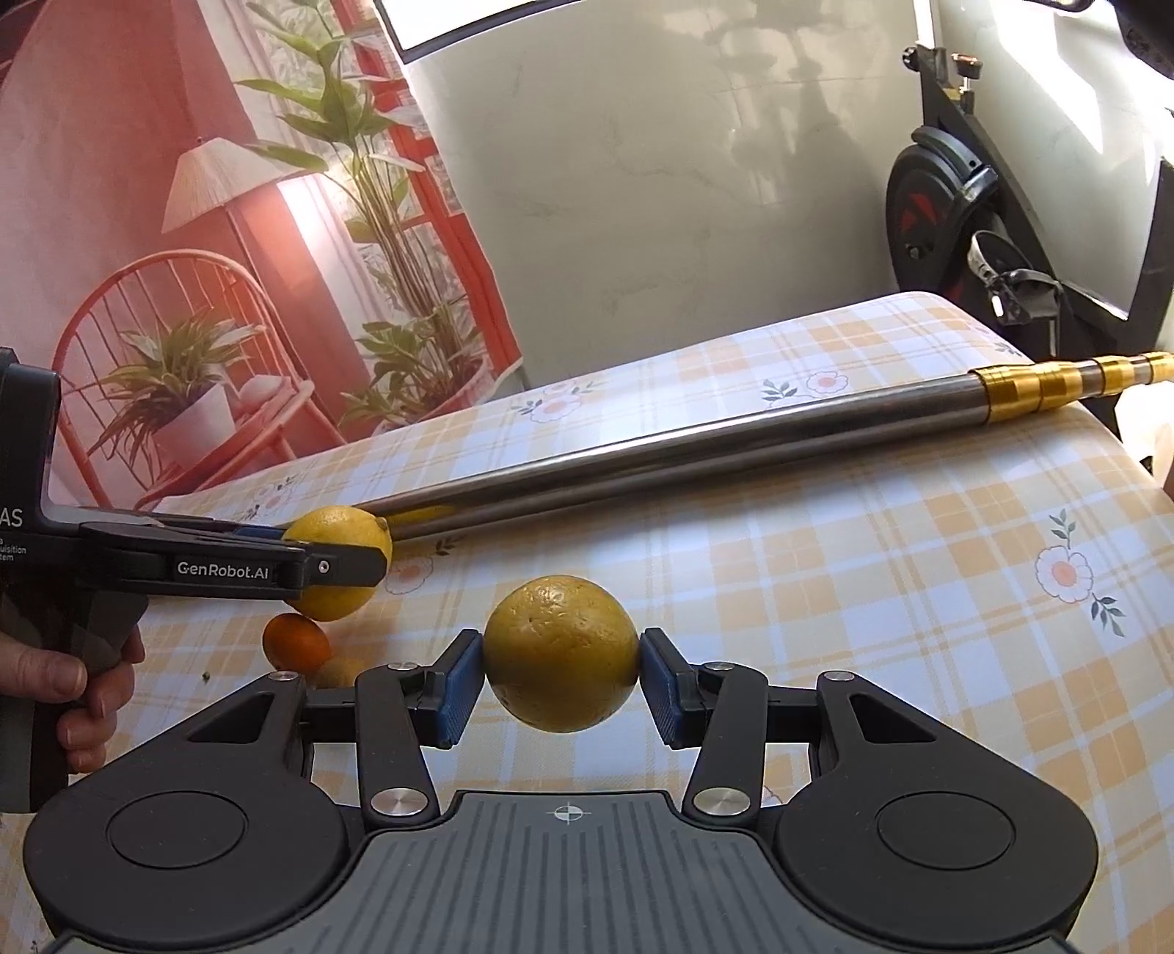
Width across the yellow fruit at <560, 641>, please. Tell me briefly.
Just about 1.4 inches.
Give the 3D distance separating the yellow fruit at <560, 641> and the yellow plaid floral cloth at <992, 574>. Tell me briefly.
7.1 inches or so.
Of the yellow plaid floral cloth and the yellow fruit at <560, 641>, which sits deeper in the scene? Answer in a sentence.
The yellow plaid floral cloth is more distant.
